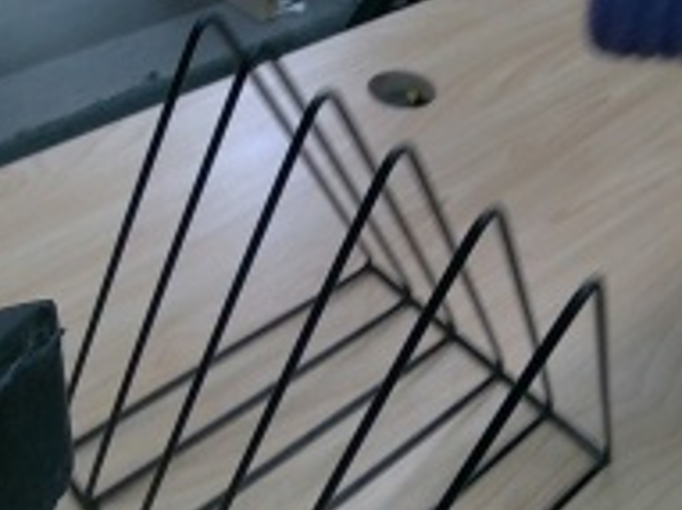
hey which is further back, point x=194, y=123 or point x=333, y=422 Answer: Point x=194, y=123.
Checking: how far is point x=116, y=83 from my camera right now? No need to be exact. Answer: 157 cm.
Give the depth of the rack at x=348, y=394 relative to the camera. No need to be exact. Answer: 36 cm.
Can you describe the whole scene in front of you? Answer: A black wire rack with several upright, bent dividers sits on a light wood-grain surface that has a round hole in it. A dark object shows at the left edge, and part of a dark blue ridged object is at the top right. Beyond the table edge at the top left there is a greyish area, and the picture is slightly blurry.
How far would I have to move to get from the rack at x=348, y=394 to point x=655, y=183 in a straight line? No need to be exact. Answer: 26 cm.
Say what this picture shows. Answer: A black wire rack with a row of pointed, rounded-tip dividers stands on a light wood-grain tabletop.
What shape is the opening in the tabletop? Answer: Round
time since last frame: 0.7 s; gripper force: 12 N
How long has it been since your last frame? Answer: 0.7 s
